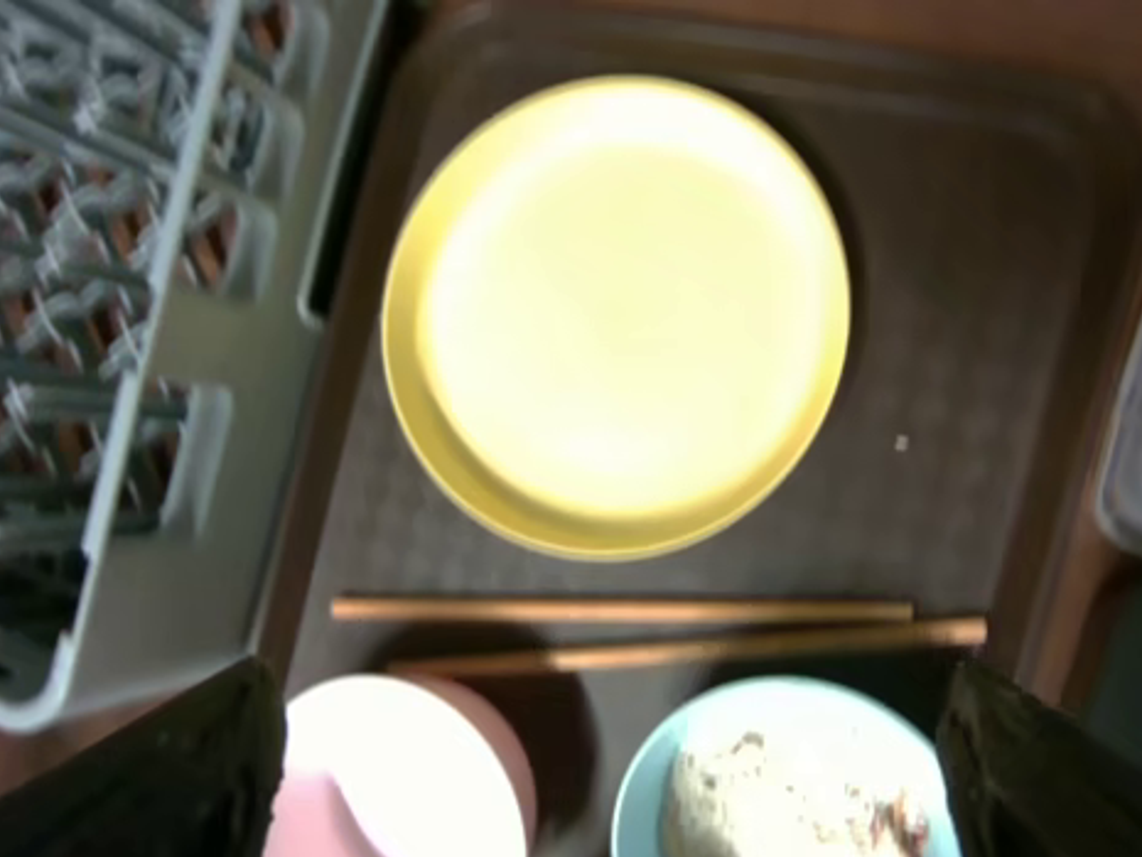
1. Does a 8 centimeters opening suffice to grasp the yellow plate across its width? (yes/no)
no
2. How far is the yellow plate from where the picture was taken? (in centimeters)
around 32.4 centimeters
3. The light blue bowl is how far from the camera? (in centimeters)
around 30.1 centimeters
